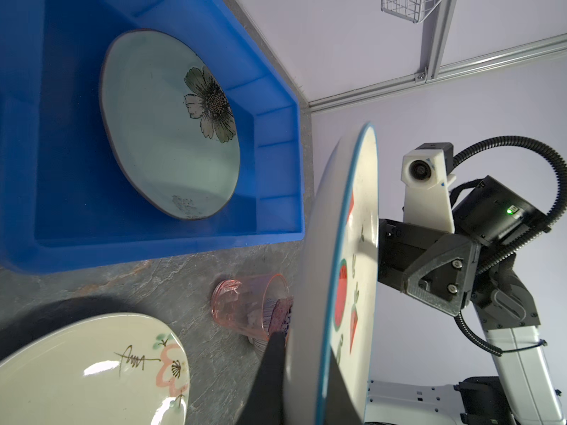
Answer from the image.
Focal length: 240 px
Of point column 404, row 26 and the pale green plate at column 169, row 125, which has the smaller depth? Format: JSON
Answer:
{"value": "pale green plate at column 169, row 125"}
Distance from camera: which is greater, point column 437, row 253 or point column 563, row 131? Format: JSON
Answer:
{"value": "point column 563, row 131"}
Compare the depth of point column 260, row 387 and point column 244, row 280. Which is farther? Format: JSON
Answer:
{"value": "point column 244, row 280"}
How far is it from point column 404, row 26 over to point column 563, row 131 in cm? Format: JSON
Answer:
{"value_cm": 48.9}
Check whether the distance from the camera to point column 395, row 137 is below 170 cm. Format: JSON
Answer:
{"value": true}
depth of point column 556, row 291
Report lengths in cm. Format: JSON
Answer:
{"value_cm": 56.9}
